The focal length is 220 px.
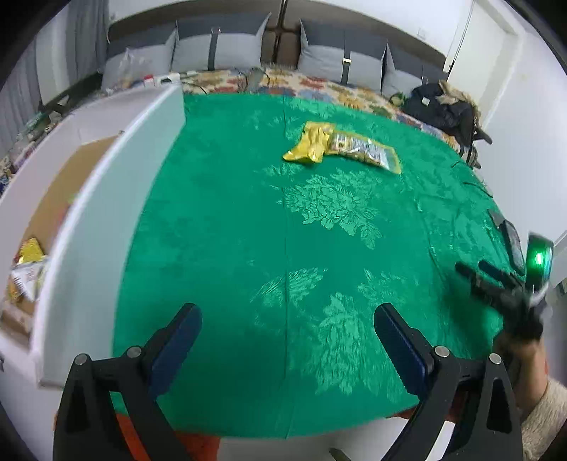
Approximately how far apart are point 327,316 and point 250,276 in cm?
9.0

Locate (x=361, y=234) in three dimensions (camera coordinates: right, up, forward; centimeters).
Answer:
(10.0, 1.3, 27.8)

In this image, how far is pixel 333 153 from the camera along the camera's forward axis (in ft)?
1.18

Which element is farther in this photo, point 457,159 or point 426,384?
point 457,159

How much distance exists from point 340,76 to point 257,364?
142.6 centimetres

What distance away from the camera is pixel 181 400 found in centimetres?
14.4

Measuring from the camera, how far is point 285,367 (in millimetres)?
178

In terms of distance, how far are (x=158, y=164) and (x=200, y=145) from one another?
0.290 ft

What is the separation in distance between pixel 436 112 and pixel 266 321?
149.7 centimetres

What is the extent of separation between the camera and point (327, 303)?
21.9 cm

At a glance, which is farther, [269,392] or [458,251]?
[458,251]

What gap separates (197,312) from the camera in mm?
99

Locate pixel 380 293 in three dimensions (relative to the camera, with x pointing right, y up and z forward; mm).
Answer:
(110, -57, 233)

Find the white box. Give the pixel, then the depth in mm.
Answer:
(106, 199), 159 mm

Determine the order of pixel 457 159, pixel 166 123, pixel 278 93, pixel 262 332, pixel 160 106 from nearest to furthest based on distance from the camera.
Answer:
pixel 262 332 → pixel 160 106 → pixel 166 123 → pixel 457 159 → pixel 278 93

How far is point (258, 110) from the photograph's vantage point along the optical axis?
45.3 cm

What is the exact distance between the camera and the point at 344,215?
0.961 feet

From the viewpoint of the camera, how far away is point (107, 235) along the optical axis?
0.17m
